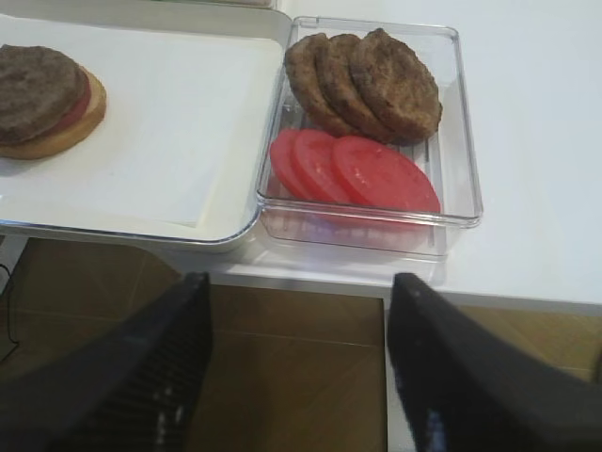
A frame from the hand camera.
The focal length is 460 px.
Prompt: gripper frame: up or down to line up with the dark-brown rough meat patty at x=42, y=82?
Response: Up.

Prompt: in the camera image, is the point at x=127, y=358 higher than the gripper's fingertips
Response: No.

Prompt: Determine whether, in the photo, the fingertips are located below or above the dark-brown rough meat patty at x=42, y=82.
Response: Below.

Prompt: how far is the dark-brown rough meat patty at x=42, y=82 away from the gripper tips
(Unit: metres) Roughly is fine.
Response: Approximately 0.31 metres.

